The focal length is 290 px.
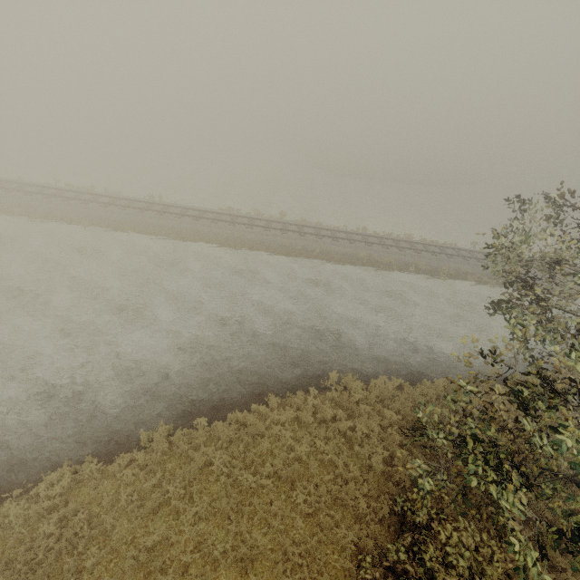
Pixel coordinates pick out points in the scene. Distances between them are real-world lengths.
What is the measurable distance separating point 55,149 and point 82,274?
3429 cm

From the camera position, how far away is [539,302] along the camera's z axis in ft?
28.0

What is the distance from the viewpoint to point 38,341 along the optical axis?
12312 millimetres

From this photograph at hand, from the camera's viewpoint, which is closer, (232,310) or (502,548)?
(502,548)

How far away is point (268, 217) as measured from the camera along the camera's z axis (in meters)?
27.0

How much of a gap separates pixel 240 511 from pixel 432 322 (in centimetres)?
1462

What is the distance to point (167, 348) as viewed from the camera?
12922 millimetres

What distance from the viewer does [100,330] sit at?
43.6 feet

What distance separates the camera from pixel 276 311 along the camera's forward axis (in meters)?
16.3

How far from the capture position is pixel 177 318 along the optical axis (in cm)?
1466

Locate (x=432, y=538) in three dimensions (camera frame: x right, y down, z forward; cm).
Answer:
(319, 556, 648)

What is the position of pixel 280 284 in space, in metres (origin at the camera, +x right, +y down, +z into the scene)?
(-0.61, -0.38, 18.70)

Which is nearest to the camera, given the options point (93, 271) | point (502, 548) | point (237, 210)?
point (502, 548)

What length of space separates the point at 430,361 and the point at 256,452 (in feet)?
32.2

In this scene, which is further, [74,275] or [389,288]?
[389,288]

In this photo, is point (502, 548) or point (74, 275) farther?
point (74, 275)

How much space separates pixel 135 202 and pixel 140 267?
9.14 metres

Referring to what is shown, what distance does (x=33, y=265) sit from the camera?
16641 mm

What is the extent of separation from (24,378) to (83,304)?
4580 mm

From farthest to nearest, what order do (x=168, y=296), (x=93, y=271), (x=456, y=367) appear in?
1. (x=93, y=271)
2. (x=168, y=296)
3. (x=456, y=367)

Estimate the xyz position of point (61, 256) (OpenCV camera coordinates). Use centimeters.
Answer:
(-1406, -203, 1781)

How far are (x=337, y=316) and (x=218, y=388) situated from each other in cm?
796
